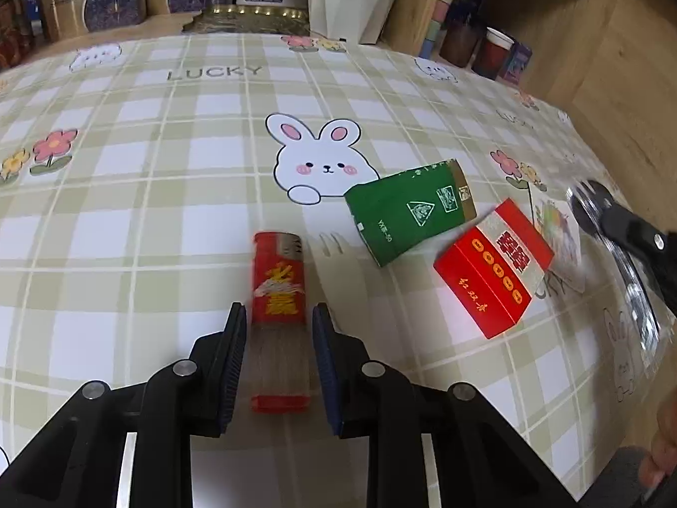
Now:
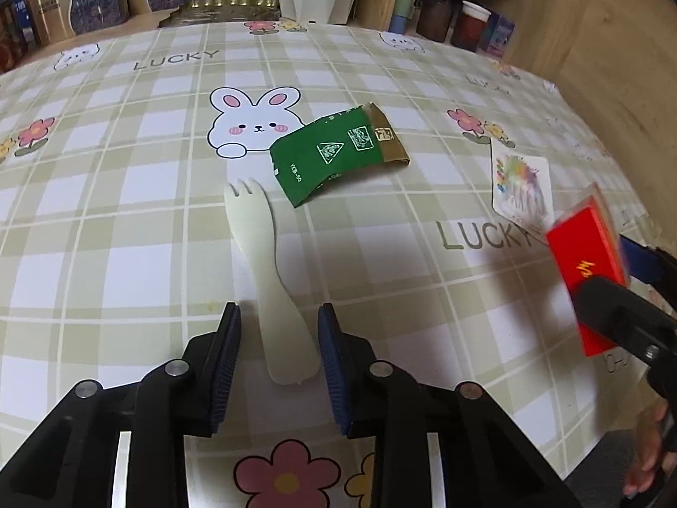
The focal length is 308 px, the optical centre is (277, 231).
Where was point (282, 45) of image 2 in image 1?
[327, 67]
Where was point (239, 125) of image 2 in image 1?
[306, 163]
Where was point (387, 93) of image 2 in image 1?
[438, 131]
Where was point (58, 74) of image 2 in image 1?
[75, 75]
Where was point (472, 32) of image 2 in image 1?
[494, 60]
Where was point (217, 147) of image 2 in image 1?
[288, 190]
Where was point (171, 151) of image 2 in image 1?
[235, 190]
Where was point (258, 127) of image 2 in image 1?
[327, 168]
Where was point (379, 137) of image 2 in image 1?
[462, 197]
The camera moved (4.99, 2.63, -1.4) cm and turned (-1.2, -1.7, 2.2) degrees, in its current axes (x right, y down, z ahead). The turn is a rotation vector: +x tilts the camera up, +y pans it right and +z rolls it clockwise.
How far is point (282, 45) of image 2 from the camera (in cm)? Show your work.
Same point in image 1: (327, 67)
Lens distortion: too large to triangulate
Depth by eye ≈ 30.6 cm
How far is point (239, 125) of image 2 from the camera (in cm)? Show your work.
Same point in image 1: (306, 163)
Lens distortion: small
Without the rotation = (306, 163) rotated by (1.2, 1.7, -2.2) degrees = (313, 155)
Shift in x = 313 - 239 = 74 px
Pixels from centre = 313 - 277 = 36 px
Depth = (focal length · move right - pixels from centre · move ahead) / shift = (308 · 4.99 - 36 · (-1.4)) / 74 = (1536.92 - (-50.4)) / 74 = 1587.32 / 74 = 21.5 cm
